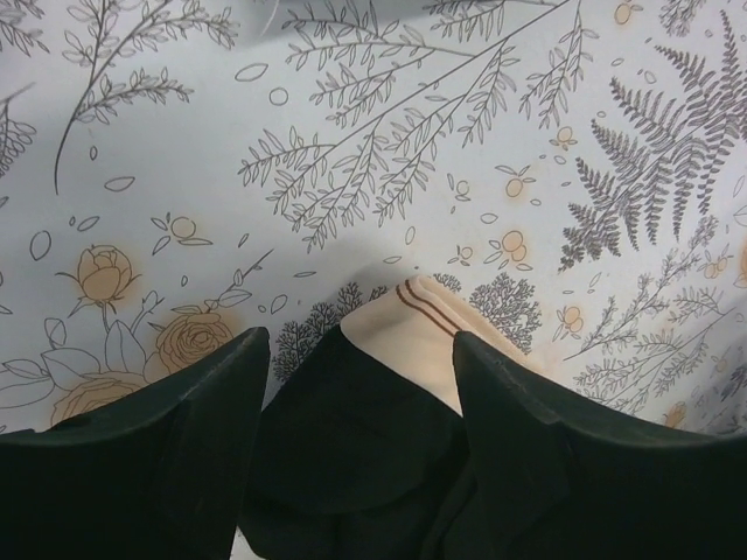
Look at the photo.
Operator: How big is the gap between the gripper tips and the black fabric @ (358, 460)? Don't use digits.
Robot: six centimetres
